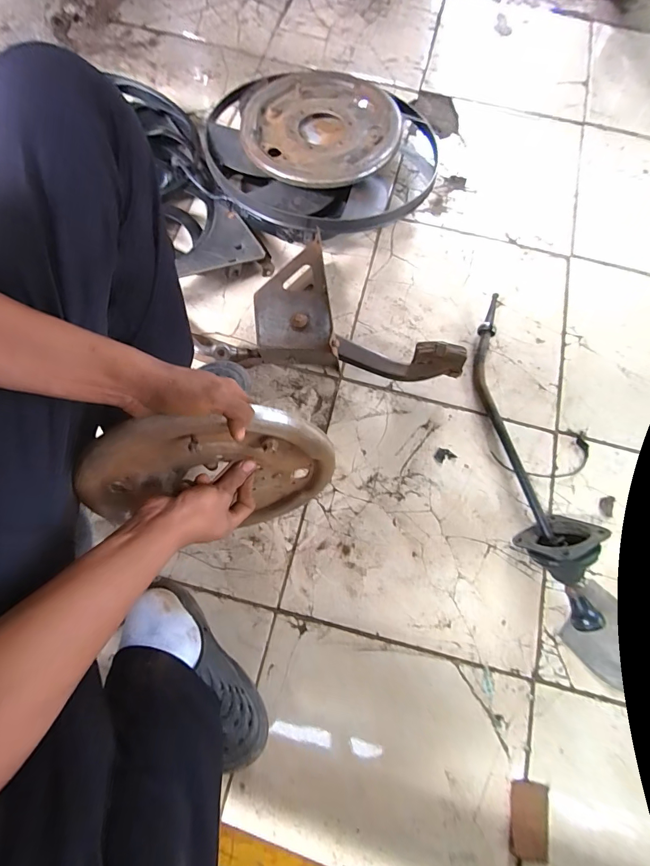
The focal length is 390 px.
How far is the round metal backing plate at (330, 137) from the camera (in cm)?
74.8
